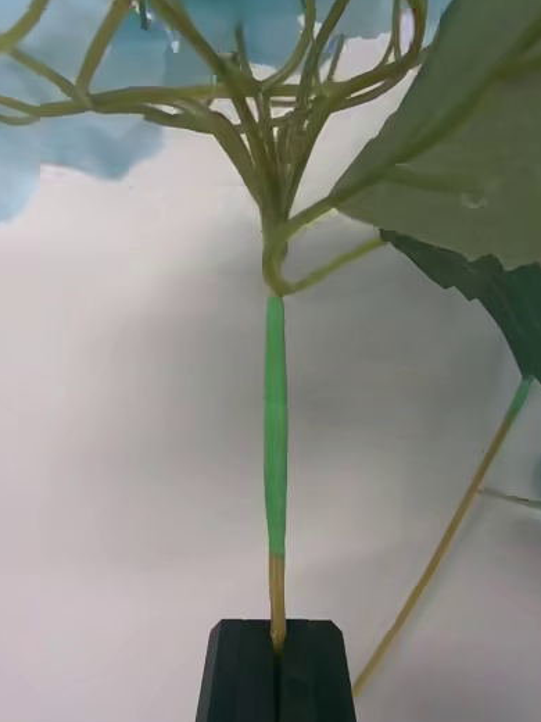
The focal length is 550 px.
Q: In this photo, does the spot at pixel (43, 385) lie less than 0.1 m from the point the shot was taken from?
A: no
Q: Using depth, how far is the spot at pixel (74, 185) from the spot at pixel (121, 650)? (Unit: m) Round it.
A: about 0.19 m
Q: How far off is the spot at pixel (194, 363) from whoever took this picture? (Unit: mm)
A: about 222 mm
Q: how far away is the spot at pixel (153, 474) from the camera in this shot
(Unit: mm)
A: about 213 mm
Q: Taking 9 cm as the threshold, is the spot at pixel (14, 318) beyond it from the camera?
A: yes
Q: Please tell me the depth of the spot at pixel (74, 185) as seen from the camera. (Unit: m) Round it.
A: about 0.23 m
